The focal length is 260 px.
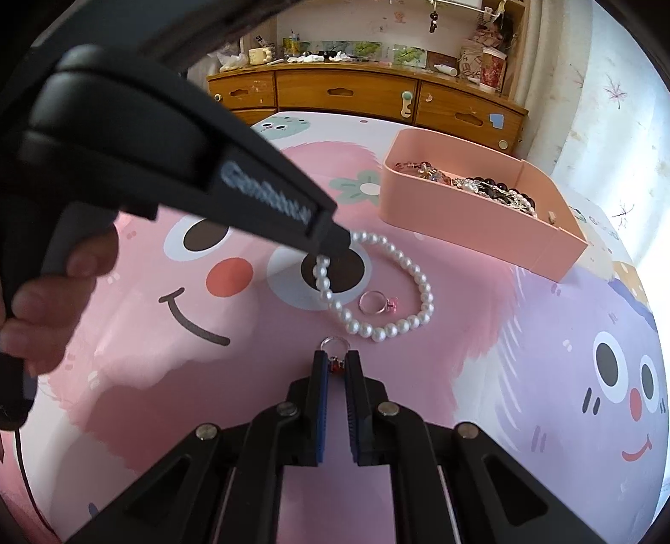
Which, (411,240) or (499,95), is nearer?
(411,240)

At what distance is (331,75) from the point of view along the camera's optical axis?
0.671 meters

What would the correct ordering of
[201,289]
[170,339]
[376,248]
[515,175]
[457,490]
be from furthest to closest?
[515,175]
[376,248]
[201,289]
[170,339]
[457,490]

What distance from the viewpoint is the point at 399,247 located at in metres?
0.184

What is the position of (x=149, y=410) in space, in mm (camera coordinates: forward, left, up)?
(104, 107, -77)

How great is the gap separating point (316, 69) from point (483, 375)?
924 millimetres

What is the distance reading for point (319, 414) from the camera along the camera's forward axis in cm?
7.5

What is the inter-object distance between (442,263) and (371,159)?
164mm

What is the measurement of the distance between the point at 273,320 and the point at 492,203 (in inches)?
6.38

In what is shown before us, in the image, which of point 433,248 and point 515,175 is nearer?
point 433,248

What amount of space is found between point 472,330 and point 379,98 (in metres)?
0.805

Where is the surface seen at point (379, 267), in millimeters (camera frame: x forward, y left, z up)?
(171, -30, 3)

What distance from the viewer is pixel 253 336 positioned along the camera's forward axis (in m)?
0.138

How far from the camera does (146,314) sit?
14.5 cm

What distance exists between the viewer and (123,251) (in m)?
0.187

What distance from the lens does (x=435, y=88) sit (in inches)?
23.29

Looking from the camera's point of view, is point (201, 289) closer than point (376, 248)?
Yes

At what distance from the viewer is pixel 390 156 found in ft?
0.637

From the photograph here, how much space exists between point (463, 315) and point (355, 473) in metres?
0.111

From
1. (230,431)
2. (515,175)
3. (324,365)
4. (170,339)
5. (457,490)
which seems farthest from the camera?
(515,175)

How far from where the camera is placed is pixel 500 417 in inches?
4.11

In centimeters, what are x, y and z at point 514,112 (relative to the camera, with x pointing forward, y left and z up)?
(52.9, -53.1, 49.2)

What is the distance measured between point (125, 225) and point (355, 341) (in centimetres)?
26.8
